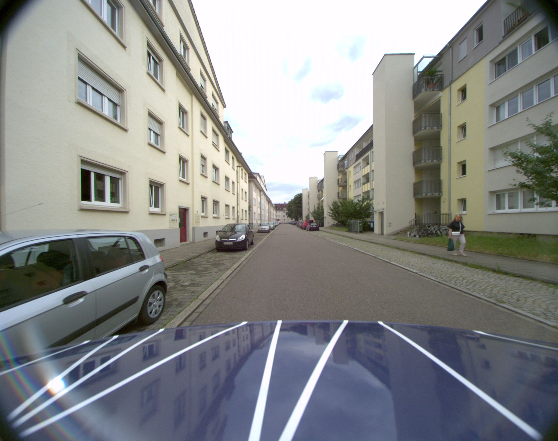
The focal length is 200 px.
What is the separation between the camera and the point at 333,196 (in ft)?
137

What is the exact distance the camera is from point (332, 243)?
15.1 metres

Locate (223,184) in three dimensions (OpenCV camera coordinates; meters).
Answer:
(-5.56, -3.79, 19.41)

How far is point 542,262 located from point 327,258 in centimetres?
674

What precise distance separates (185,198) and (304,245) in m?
8.16

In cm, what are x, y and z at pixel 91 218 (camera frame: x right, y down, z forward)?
(-584, -13, 606)

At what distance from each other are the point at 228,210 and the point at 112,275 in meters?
20.0

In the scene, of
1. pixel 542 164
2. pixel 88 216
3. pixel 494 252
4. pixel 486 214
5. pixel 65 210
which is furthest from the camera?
pixel 486 214

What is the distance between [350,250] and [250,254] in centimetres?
565

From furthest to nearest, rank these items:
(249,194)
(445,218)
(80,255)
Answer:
(249,194) → (445,218) → (80,255)

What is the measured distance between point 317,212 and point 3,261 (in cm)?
5312

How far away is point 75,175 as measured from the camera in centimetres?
560

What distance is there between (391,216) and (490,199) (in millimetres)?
6145

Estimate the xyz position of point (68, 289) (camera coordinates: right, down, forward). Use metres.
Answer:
(-2.08, 0.66, 1.92)

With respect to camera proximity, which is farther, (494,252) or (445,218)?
(445,218)

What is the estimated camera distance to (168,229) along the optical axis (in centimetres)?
1004

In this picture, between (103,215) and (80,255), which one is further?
(103,215)

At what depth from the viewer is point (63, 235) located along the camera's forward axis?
17.3 ft

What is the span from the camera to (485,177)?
12763mm

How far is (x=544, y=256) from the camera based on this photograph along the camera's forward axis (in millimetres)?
6613

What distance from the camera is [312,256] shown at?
8962 millimetres

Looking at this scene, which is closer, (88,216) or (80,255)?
(80,255)

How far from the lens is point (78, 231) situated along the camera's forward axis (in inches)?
223
